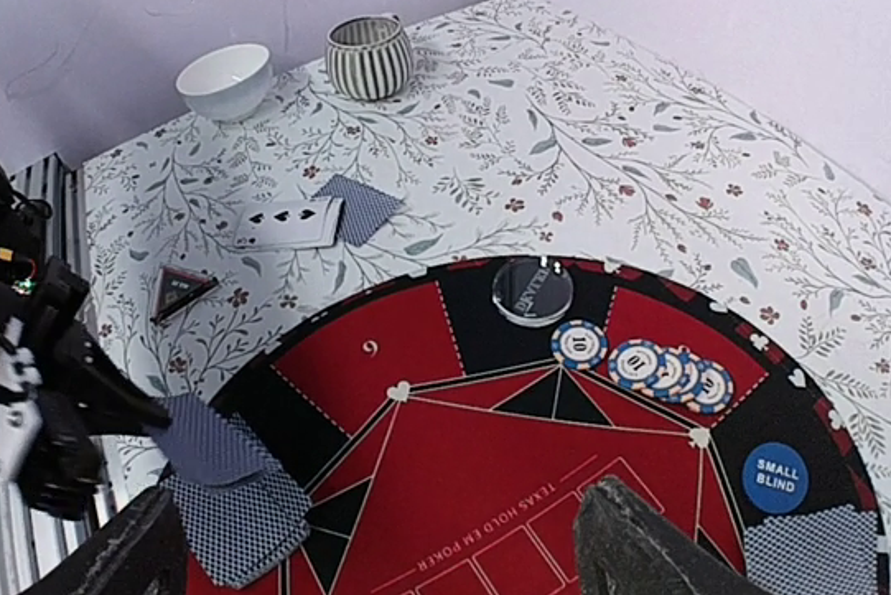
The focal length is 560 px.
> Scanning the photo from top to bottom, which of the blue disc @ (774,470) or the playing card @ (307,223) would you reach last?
The blue disc
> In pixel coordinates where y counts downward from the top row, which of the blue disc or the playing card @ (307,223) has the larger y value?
The blue disc
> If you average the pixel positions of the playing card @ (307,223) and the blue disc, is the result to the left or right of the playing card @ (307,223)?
Right
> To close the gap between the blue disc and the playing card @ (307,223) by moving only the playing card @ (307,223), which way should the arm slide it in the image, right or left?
Right
